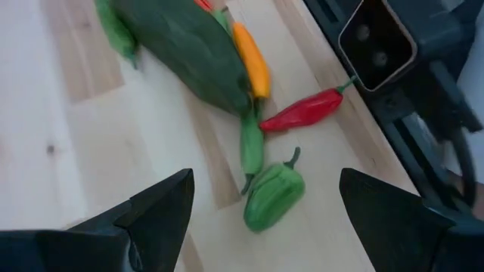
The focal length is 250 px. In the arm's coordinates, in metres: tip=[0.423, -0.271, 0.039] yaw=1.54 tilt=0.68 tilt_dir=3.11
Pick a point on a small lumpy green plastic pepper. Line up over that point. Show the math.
Small lumpy green plastic pepper: at (277, 187)
Going straight down, the gripper lands at: (263, 187)
Offset right in the image ≈ 0.008 m
Offset up in the image ≈ -0.001 m
Image right, in the arm's axes = (cos(yaw), sin(yaw)) = (cos(1.54), sin(1.54)) = (0.031, 1.000)
Image up, in the arm's axes = (-sin(yaw), cos(yaw)) = (-1.000, 0.031)
Move = offset right × image right + offset up × image up = 0.008 × (0.031, 1.000) + (-0.001) × (-1.000, 0.031) = (0.001, 0.008) m
Goal = tip + move = (0.423, -0.271) + (0.001, 0.008) = (0.424, -0.263) m
Distance to move = √(0.001² + 0.008²) = 0.008 m
Lined up to begin with (within 0.02 m)? 0.008 < 0.02, so yes
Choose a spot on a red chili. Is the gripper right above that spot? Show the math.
Red chili: at (313, 108)
Going straight down, the gripper lands at: (263, 187)
Offset right in the image ≈ 0.032 m
Offset up in the image ≈ 0.047 m
Image right, in the arm's axes = (cos(yaw), sin(yaw)) = (cos(1.54), sin(1.54)) = (0.031, 1.000)
Image up, in the arm's axes = (-sin(yaw), cos(yaw)) = (-1.000, 0.031)
Move = offset right × image right + offset up × image up = 0.032 × (0.031, 1.000) + 0.047 × (-1.000, 0.031) = (-0.046, 0.033) m
Goal = tip + move = (0.423, -0.271) + (-0.046, 0.033) = (0.377, -0.238) m
Distance to move = √((-0.046)² + 0.033²) = 0.057 m
Lined up (within 0.02 m)? 0.057 ≥ 0.02, so no
